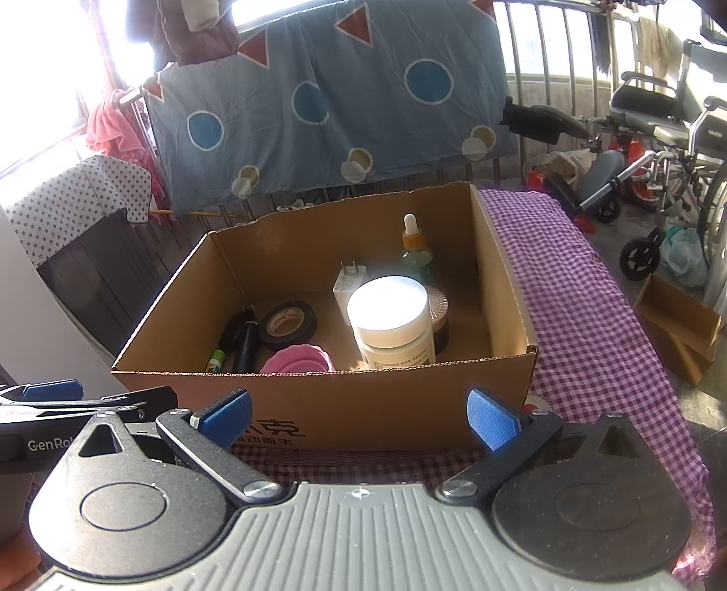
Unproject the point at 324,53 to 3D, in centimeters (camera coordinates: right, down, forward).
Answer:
(-14.5, -101.3, 106.2)

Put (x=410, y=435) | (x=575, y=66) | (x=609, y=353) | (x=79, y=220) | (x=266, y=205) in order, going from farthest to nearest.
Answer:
(x=266, y=205) → (x=575, y=66) → (x=79, y=220) → (x=609, y=353) → (x=410, y=435)

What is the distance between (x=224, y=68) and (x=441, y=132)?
3.205 feet

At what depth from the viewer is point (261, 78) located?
1.13m

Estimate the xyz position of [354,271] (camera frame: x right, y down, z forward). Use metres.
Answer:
(-0.006, -0.037, 0.324)

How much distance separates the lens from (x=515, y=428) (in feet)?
0.26

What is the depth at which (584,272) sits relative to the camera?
30.6 cm

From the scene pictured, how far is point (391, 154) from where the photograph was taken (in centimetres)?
134.3

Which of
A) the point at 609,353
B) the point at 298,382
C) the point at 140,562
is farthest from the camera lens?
the point at 609,353

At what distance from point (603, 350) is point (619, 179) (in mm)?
721

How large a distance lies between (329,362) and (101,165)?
1.18 metres

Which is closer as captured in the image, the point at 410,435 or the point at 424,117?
the point at 410,435

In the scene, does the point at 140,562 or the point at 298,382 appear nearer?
the point at 140,562

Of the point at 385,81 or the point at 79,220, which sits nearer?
the point at 79,220

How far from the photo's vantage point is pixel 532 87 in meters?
1.09

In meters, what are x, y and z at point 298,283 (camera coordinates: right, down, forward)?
(-0.071, -0.030, 0.382)

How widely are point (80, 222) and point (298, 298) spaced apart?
36.96 inches

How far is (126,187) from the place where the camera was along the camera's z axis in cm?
95.4

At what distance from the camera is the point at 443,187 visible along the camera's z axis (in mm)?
293

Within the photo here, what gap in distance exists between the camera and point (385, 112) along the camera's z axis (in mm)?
1219

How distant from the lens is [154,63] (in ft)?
2.40

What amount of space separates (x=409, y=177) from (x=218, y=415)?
1.51 m

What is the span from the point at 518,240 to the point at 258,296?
1.054 feet
